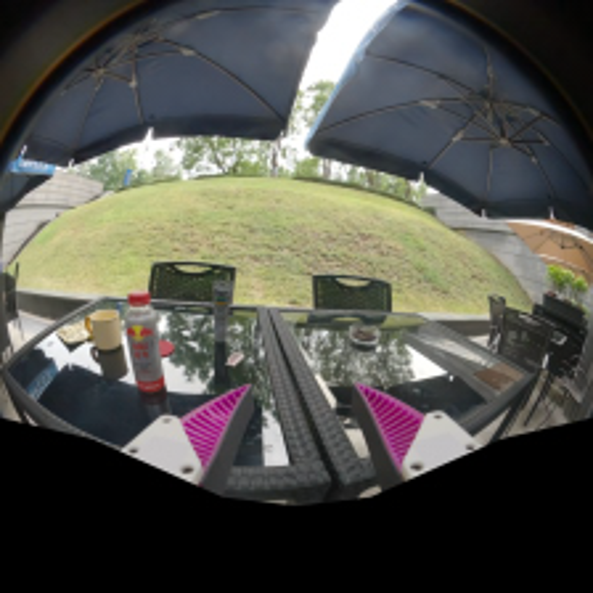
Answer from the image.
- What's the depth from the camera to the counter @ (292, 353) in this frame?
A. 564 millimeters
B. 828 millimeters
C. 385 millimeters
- A.
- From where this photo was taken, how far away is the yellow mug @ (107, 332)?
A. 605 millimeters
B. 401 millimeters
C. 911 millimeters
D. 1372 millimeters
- B.
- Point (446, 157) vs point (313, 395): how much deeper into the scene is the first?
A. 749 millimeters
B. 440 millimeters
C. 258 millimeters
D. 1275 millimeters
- D.
